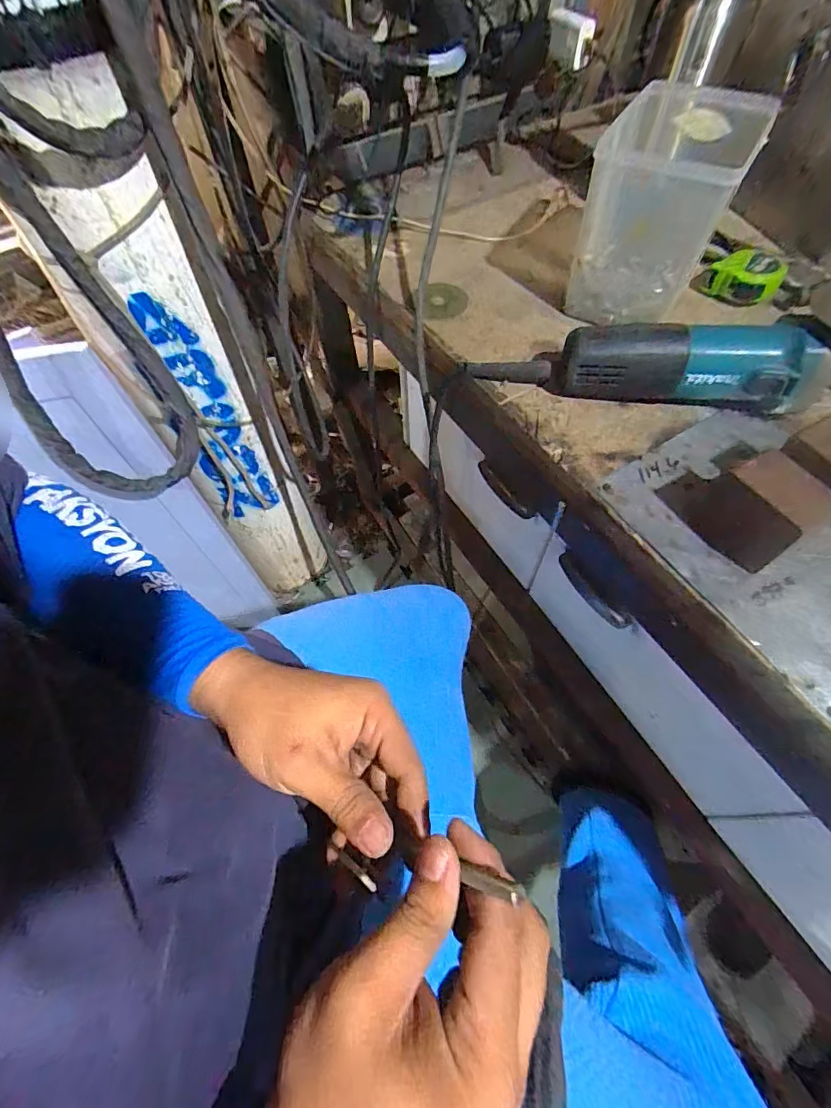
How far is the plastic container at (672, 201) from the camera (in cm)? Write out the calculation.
Endpoints: (711, 88), (585, 322)
Actual size ≈ 28.5 cm
Size in pixels = √((711 - 585)² + (322 - 88)²) = 266 px
Focal length ≈ 470 px
Distance from the camera = focal length × actual size / size in pixels = 470 × 28.5 / 266 = 50.4 cm
